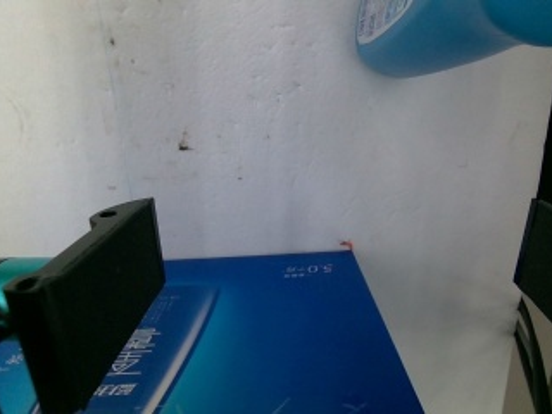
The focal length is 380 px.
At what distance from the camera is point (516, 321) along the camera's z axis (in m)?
0.298

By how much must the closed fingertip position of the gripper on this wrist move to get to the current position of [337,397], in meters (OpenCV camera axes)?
(0.005, 0.067, 0.031)

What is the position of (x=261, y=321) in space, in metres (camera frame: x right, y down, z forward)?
(-0.007, 0.060, 0.196)

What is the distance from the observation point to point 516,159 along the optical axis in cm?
25.9

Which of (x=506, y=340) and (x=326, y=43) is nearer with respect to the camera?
(x=326, y=43)

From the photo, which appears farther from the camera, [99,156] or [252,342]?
[99,156]

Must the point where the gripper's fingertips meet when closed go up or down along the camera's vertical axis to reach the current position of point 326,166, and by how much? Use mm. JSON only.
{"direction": "up", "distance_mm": 36}

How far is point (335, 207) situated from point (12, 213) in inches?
8.82

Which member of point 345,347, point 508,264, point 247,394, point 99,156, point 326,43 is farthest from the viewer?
point 508,264

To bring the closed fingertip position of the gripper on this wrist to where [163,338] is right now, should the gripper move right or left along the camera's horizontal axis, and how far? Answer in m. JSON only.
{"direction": "left", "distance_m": 0.073}

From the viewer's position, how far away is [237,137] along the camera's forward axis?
25.5cm

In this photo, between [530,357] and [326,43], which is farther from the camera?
[530,357]

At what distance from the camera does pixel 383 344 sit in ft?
0.567

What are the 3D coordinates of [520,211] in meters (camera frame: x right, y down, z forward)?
(0.186, 0.003, 0.271)

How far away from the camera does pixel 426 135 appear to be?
25.4 cm

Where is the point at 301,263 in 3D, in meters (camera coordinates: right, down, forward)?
(0.018, 0.039, 0.261)

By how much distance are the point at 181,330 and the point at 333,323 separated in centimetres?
7.7

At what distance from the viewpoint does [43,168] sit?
0.861 ft

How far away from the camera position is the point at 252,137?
25.5 centimetres

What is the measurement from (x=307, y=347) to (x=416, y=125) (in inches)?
6.58

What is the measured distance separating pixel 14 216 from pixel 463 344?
35.7 centimetres

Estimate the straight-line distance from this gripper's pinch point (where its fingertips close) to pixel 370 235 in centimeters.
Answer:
17.2

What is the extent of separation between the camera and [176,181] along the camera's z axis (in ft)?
0.867

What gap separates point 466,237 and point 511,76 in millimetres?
118

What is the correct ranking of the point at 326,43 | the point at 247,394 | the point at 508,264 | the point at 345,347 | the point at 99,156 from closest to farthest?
the point at 247,394, the point at 345,347, the point at 326,43, the point at 99,156, the point at 508,264

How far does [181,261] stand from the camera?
0.908 feet

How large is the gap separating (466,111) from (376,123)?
2.50 inches
